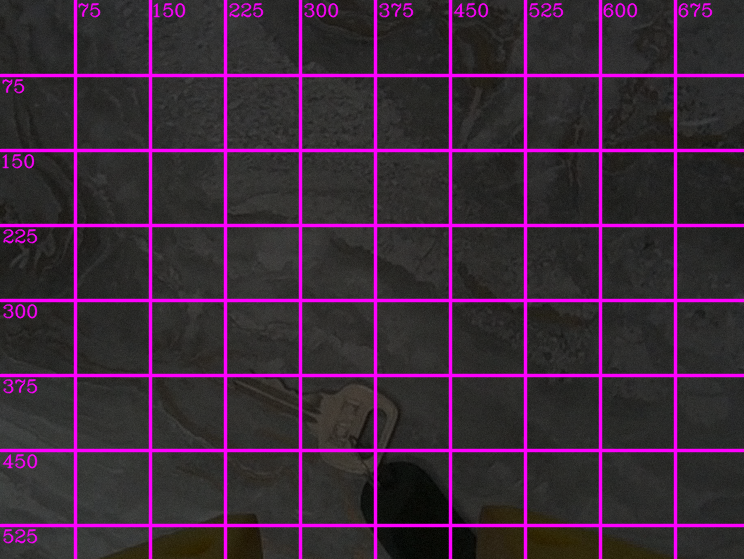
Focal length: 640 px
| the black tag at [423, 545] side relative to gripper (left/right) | right |
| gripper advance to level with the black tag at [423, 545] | 6 cm |
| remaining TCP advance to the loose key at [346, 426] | 8 cm |
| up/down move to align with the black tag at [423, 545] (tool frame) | down by 6 cm |
